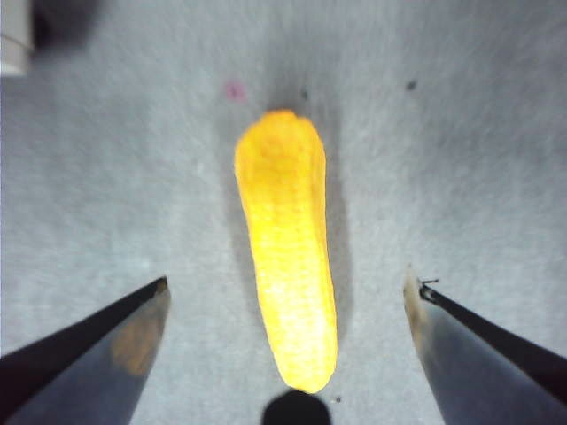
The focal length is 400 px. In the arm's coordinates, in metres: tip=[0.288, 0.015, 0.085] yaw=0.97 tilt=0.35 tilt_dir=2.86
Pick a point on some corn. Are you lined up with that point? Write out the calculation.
Corn: pixel (285, 275)
Spot straight below the gripper: (300, 266)
Gap right in the picture ≈ -0.006 m
Gap up in the picture ≈ -0.004 m
Picture right, in the arm's axes = (cos(yaw), sin(yaw)) = (cos(0.97), sin(0.97)) = (0.565, 0.825)
Picture up, in the arm's axes = (-sin(yaw), cos(yaw)) = (-0.825, 0.565)
Move = gap right * picture right + gap up * picture up = -0.006 * (0.565, 0.825) + (-0.004) * (-0.825, 0.565) = (0.000, -0.007) m
Goal = tip + move = (0.288, 0.015) + (0.000, -0.007) = (0.288, 0.008) m
Length of the move = sqrt(0.000^2 + (-0.007)^2) = 0.007 m
Lined up (within 0.02 m)? 0.007 < 0.02, so yes
